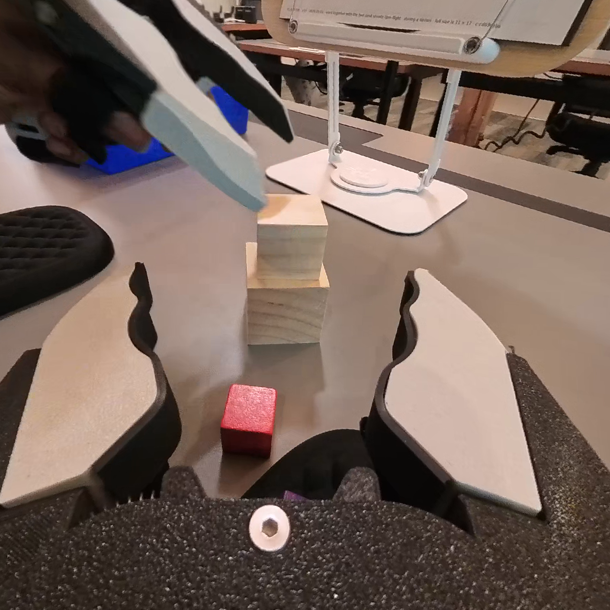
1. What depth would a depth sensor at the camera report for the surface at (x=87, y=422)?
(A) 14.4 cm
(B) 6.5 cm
(B)
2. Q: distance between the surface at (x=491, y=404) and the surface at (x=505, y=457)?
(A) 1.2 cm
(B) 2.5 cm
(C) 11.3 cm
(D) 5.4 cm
(A)
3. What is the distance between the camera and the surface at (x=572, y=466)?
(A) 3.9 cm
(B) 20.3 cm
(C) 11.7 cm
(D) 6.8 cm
(D)
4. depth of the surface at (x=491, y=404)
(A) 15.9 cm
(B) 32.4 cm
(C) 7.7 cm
(C)
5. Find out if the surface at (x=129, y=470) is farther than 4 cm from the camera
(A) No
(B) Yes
(B)
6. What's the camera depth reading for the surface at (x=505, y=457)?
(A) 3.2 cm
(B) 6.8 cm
(B)
